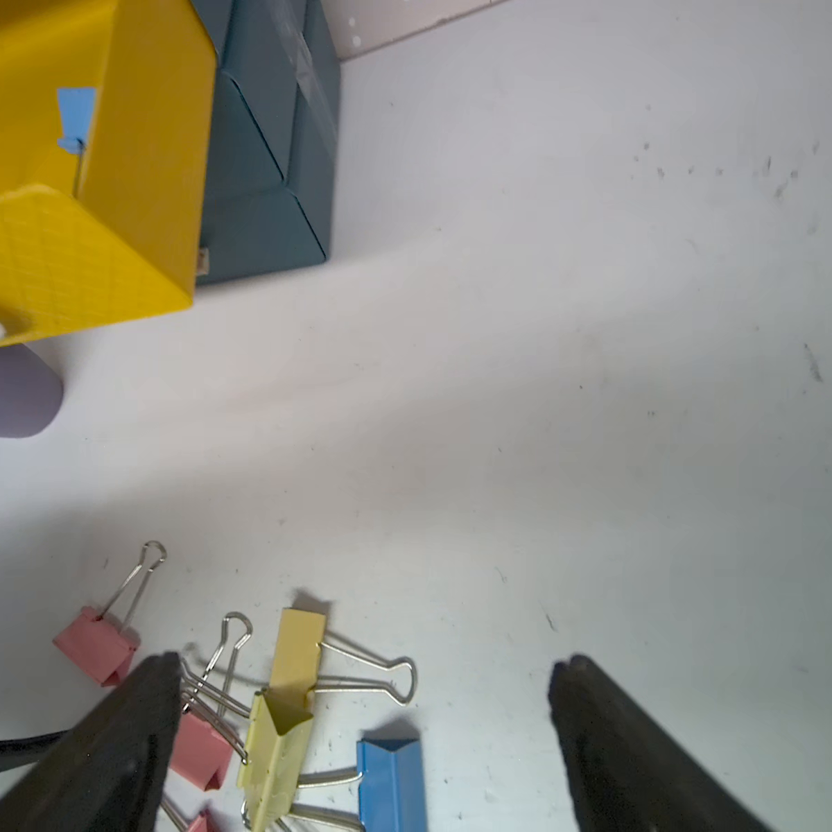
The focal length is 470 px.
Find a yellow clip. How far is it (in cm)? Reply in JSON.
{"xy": [278, 723], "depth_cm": 23.7}
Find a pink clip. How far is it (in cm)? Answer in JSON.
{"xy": [93, 643], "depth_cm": 30.1}
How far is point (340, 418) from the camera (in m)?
0.321
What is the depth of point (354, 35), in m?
0.473
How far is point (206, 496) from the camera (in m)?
0.329
